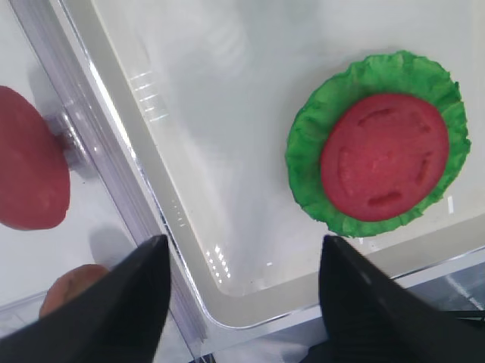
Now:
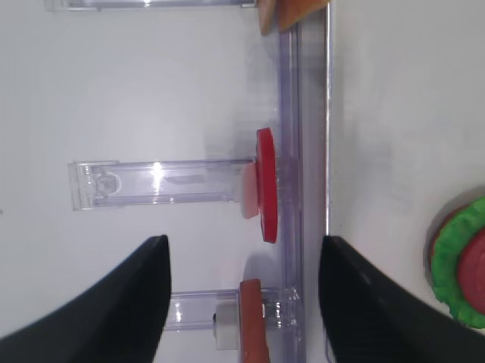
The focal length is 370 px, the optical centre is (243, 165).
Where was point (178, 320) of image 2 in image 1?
hidden
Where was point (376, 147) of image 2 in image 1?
[183, 60]
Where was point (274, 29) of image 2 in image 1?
out of view
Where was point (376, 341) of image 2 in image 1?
on the gripper
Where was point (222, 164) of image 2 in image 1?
hidden
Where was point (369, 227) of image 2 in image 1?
[215, 159]
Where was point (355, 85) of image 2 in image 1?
out of view
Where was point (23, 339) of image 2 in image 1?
on the gripper
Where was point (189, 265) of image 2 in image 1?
[25, 264]
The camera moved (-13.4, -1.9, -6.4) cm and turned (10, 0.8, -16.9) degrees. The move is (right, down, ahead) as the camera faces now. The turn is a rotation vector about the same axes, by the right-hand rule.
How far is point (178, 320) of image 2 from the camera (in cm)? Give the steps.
Match in image 1: hidden, so can't triangulate
Depth by eye ≈ 32.5 cm
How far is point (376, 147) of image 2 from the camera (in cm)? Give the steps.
Match in image 1: (183, 60)
Lens distortion: small
Corrected for the turn = (183, 60) rotated by (-10, -0.8, 16.9) degrees = (203, 113)
Disparity in x = 203 − 376 = -173 px
Pixels from centre = 203 − 243 = -40 px
Depth = (focal length × move right − pixels from centre × move ahead) ÷ disparity = (370 × (-13.4) − (-40) × (-6.4)) ÷ (-173) = (-4958 − 256) ÷ (-173) = -5214 ÷ (-173) = 30.1 cm
